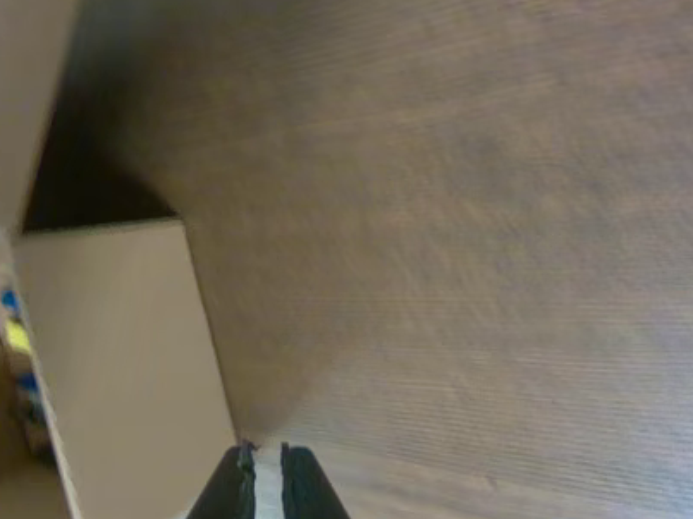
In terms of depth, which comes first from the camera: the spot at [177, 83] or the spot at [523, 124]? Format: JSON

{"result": "spot at [523, 124]"}

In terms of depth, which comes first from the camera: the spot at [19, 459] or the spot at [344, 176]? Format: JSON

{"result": "spot at [344, 176]"}

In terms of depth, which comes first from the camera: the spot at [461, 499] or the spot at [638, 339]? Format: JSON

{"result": "spot at [638, 339]"}

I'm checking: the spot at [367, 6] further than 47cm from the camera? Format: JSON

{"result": false}

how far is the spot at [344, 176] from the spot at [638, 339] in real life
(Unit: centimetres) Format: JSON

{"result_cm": 12.6}

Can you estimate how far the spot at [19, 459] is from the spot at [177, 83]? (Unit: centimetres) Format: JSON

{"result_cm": 27.7}

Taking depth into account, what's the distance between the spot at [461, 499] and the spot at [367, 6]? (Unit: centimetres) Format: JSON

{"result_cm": 21.0}

